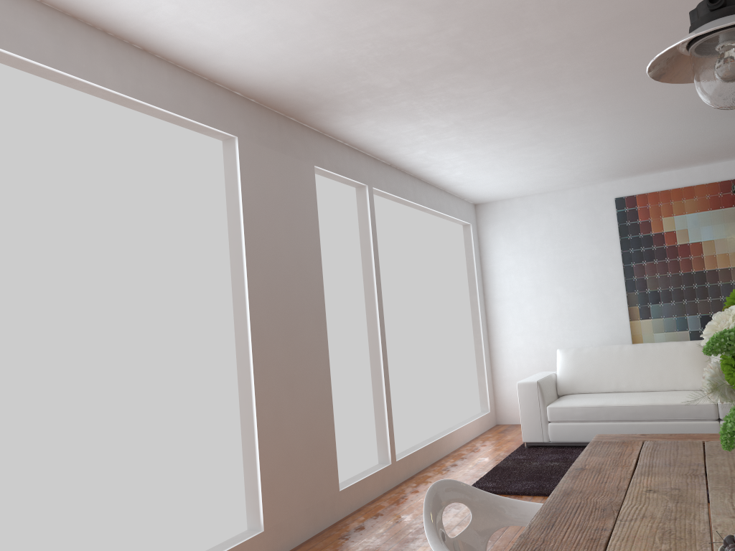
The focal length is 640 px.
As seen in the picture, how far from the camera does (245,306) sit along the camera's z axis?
339 cm

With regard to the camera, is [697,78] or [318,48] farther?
[318,48]

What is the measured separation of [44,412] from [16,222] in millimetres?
2106

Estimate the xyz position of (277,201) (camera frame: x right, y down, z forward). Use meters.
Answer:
(-0.53, -0.44, 3.74)

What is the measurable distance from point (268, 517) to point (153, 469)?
460cm

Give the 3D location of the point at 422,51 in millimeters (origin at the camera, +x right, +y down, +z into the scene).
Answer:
(273, -1116, 3167)

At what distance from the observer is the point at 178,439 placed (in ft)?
25.1

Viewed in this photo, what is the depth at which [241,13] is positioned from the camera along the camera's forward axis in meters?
2.66

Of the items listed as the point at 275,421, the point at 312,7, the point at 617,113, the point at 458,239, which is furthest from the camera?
the point at 458,239

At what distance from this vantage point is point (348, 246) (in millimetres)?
8909

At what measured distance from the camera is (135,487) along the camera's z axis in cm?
716

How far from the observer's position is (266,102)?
368 cm

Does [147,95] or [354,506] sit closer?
[147,95]

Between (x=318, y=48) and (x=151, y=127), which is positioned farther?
(x=151, y=127)

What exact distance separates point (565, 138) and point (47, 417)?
5.97 meters

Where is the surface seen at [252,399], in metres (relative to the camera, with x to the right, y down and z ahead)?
(-0.61, 0.65, 3.35)

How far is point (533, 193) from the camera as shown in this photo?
698 cm

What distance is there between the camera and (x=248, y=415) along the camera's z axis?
11.0ft

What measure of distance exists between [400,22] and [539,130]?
2135mm

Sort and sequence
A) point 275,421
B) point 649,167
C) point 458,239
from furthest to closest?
point 458,239, point 649,167, point 275,421

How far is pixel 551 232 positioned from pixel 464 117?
310cm

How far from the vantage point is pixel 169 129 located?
26.2 feet

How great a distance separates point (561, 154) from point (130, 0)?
3.89 m
